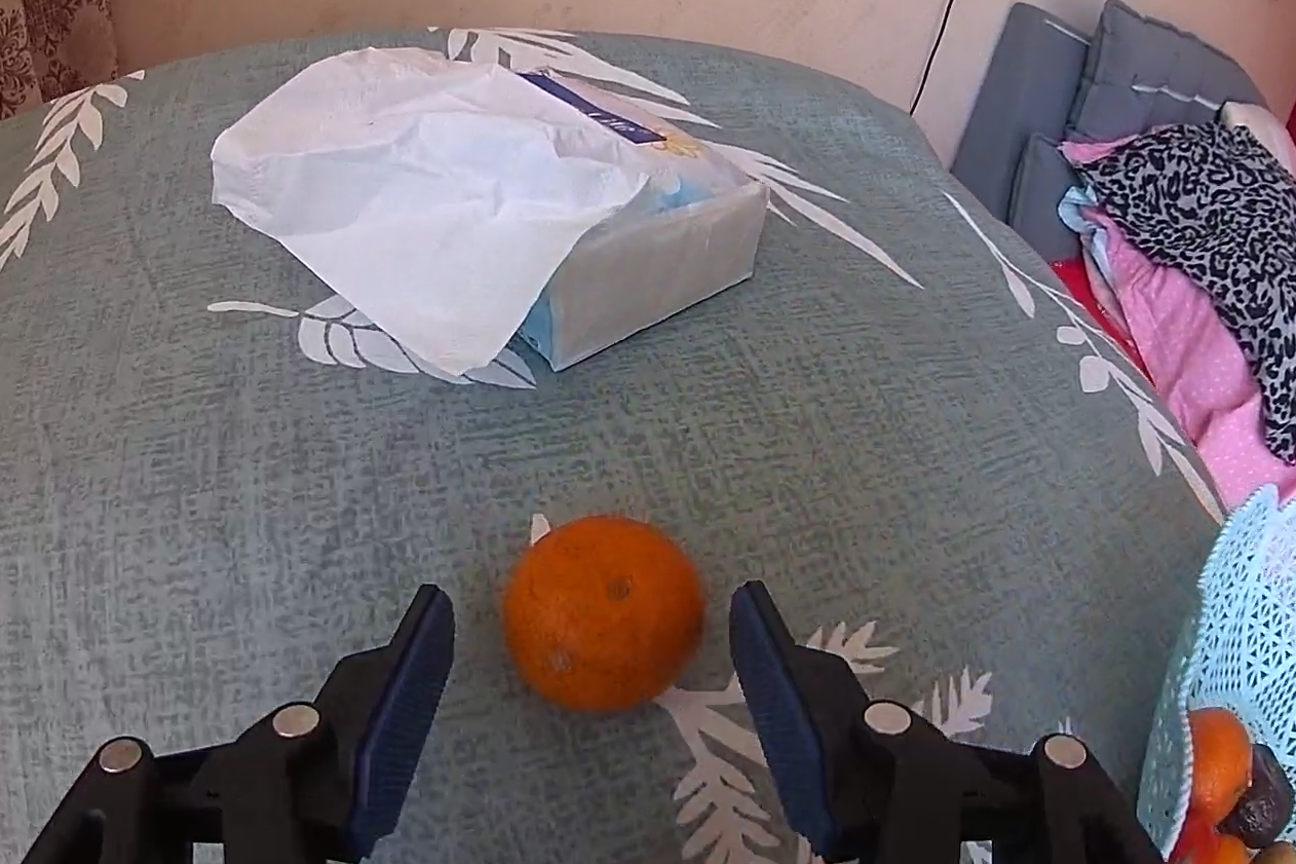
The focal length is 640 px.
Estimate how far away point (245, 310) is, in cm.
17.9
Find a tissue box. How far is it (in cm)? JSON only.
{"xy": [658, 270], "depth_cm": 17.7}
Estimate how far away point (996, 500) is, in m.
0.176
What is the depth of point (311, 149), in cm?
15.0
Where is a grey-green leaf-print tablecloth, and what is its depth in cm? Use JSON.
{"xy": [136, 476], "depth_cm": 13.8}
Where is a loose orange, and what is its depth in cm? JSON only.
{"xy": [603, 611], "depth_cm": 11.0}
